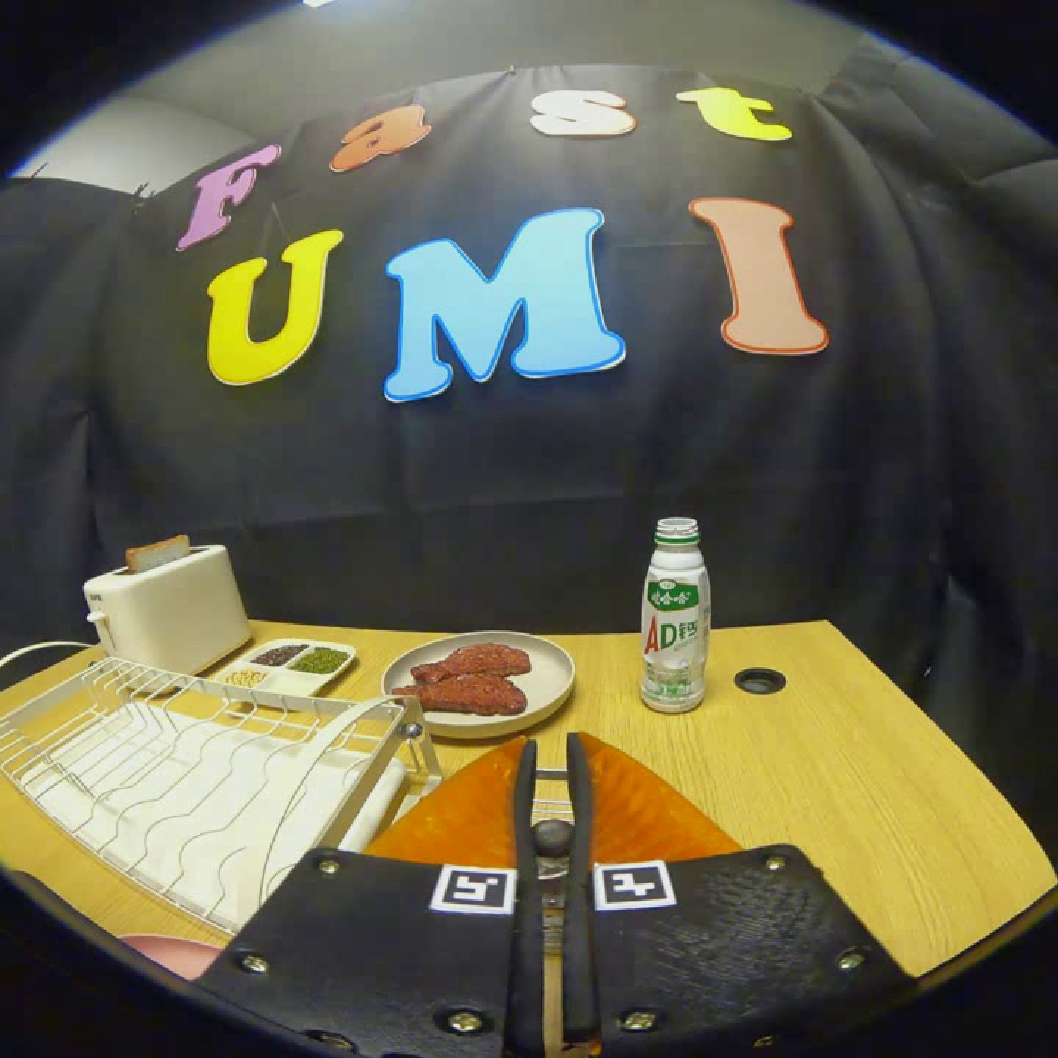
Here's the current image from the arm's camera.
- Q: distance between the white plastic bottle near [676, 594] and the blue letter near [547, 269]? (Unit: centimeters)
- That's roughly 51 cm.
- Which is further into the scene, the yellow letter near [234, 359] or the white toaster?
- I think the yellow letter.
